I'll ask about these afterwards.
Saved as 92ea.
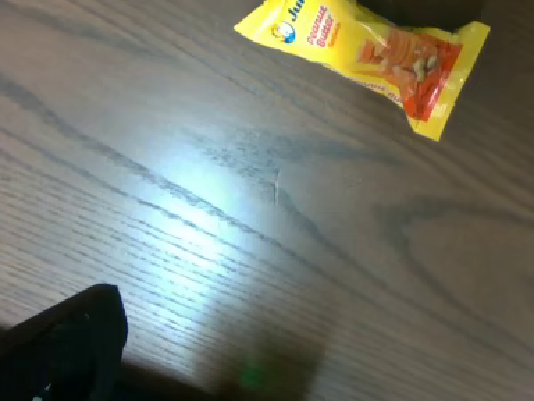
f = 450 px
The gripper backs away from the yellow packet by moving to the left.
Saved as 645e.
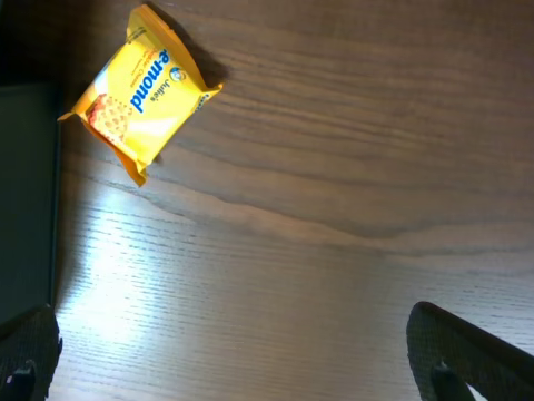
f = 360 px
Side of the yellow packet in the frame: left.
